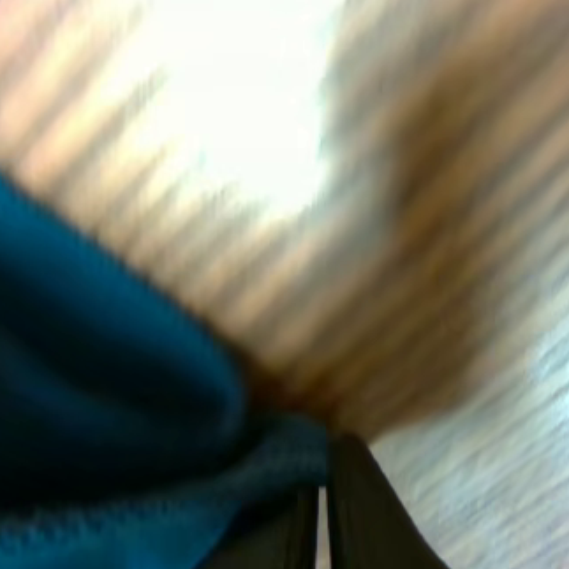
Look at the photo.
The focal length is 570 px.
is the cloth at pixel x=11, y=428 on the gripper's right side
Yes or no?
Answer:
no
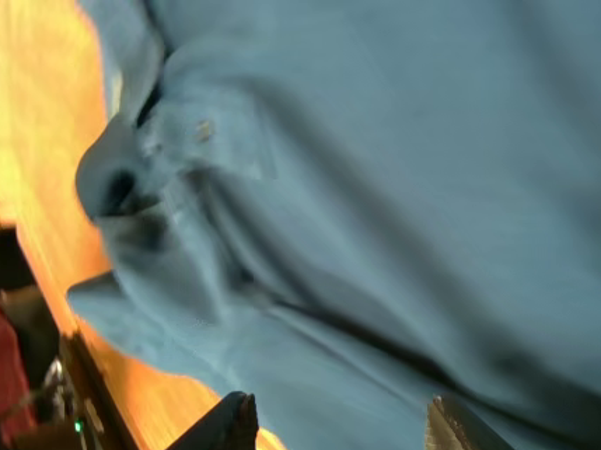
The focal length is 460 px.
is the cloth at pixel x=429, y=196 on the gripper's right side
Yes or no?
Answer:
yes
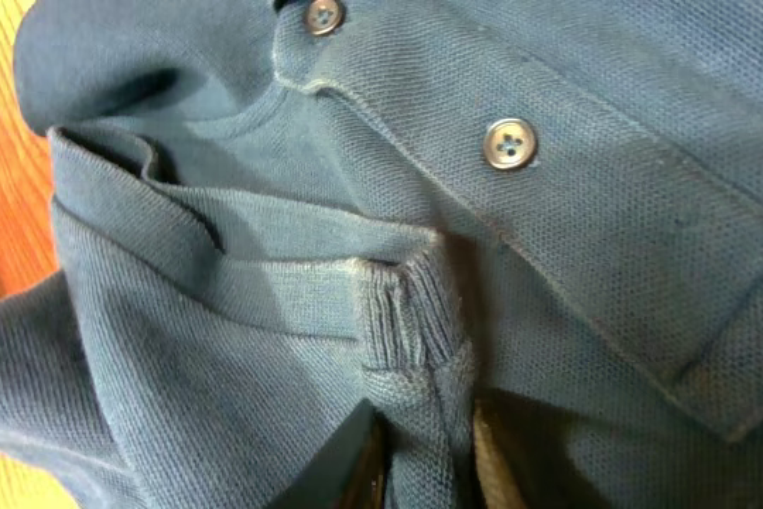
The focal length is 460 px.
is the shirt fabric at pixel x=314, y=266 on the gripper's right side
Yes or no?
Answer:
no
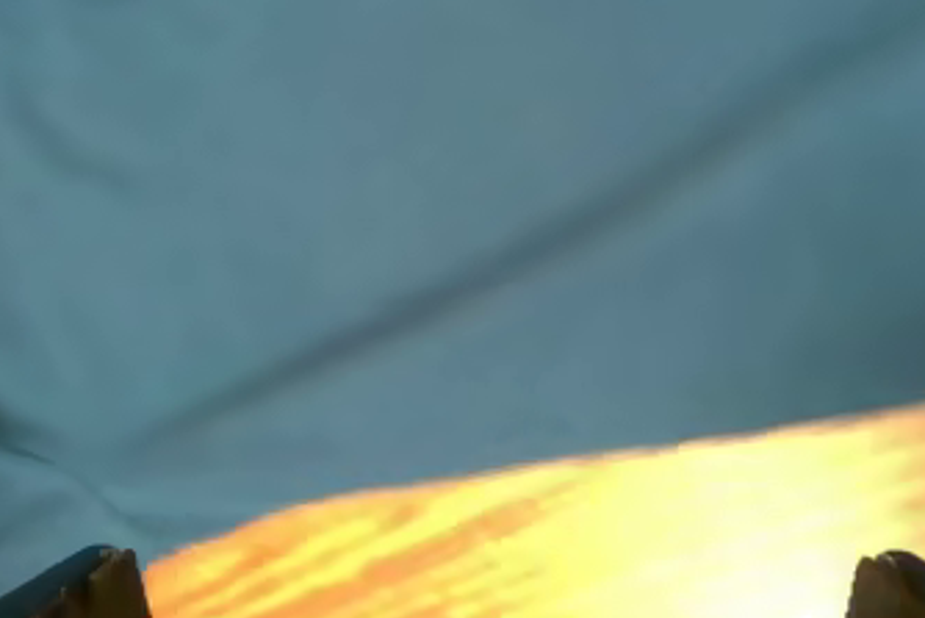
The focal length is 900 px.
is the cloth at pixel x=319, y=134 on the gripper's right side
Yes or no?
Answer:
no
